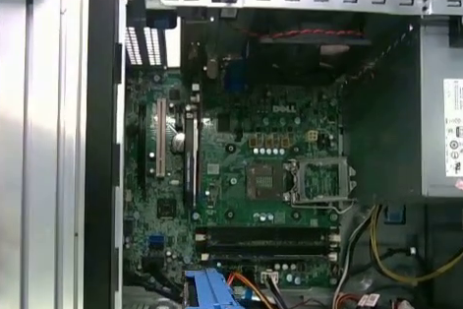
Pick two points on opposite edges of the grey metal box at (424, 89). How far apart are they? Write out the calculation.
Real size ≈ 14.2 cm
Edges: (423, 20), (427, 198)
Size in pixels = √((427 − 423)² + (198 − 20)²) = 178 px
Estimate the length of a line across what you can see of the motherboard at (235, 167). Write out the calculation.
Real size ≈ 20.2 cm
Edges: (230, 271), (240, 93)
Size in pixels = √((240 − 230)² + (271 − 93)²) = 178 px
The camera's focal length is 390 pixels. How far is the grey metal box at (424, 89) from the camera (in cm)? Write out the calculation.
Depth = focal length × real size ÷ size in pixels = 390 × 14.2 ÷ 178 = 31.1 cm
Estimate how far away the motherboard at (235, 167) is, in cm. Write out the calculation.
Depth = focal length × real size ÷ size in pixels = 390 × 20.2 ÷ 178 = 44.3 cm
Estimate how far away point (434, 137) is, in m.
0.305
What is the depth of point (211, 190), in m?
0.440
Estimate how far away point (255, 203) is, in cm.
44.1
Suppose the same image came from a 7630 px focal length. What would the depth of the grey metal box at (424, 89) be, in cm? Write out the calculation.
Depth = focal length × real size ÷ size in pixels = 7630 × 14.2 ÷ 178 = 608.7 cm
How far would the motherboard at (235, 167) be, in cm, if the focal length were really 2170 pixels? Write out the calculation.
Depth = focal length × real size ÷ size in pixels = 2170 × 20.2 ÷ 178 = 246.3 cm
